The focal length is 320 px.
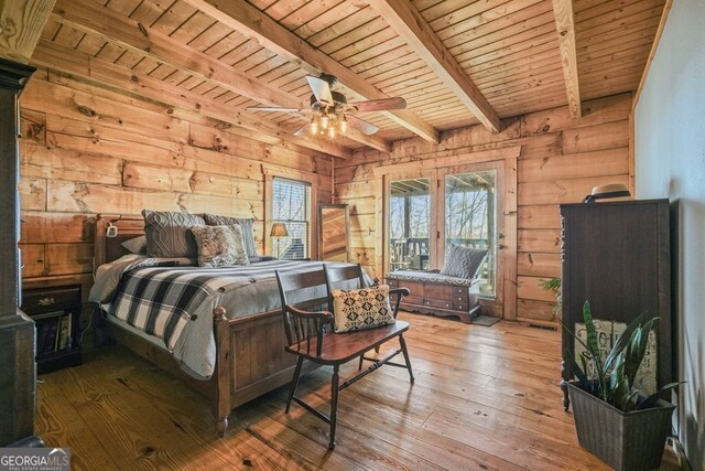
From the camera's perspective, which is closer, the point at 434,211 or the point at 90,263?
the point at 90,263

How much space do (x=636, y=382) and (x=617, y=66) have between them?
2.74 meters

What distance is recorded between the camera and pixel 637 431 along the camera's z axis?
1459mm

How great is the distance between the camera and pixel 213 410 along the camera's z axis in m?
1.82

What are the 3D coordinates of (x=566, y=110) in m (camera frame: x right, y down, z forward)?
(2.54, -1.48, 3.82)

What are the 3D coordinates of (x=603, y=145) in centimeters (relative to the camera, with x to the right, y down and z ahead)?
(282, -102, 362)

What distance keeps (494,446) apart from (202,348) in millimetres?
1653

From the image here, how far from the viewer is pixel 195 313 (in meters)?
1.88

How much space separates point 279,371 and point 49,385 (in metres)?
1.74

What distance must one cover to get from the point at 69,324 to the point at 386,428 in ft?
8.71

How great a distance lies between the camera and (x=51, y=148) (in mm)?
2904

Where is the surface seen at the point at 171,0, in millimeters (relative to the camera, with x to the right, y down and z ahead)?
(-1188, -1538, 2111)

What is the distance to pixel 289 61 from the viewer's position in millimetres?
2842

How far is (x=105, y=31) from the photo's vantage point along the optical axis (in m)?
2.23

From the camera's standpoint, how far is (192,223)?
338 cm

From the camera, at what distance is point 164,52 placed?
253 centimetres

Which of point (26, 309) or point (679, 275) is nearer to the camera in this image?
point (679, 275)

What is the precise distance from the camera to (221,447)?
5.61ft

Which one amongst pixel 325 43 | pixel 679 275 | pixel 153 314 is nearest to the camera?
pixel 679 275

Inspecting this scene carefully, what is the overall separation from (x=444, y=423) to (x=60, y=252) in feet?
11.6

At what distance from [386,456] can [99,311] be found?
288cm

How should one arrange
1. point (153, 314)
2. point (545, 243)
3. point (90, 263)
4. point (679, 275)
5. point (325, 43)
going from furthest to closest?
point (545, 243), point (90, 263), point (325, 43), point (153, 314), point (679, 275)

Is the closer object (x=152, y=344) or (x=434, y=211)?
(x=152, y=344)
